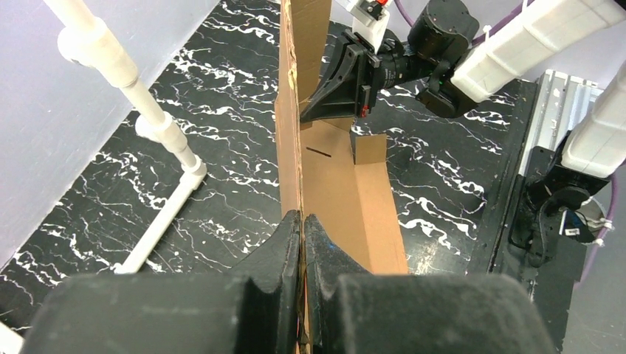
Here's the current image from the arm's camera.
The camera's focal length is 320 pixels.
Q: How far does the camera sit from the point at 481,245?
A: approx. 0.532 metres
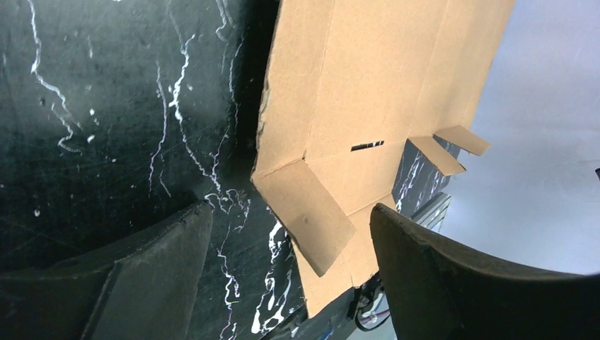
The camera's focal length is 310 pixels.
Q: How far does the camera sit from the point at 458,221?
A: approx. 0.670 metres
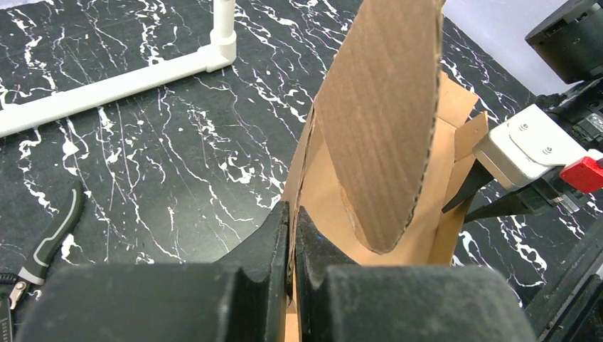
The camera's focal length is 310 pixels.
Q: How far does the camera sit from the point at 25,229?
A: approx. 0.300 metres
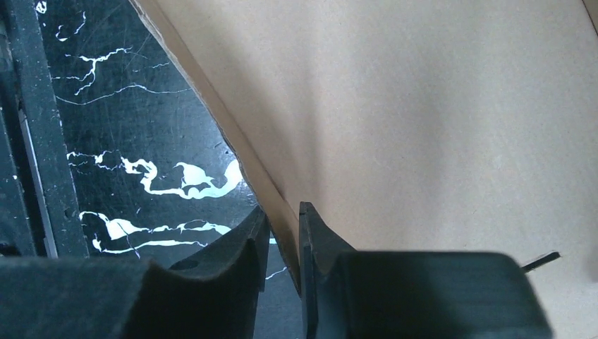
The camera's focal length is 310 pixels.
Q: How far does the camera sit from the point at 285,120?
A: approx. 0.175 metres
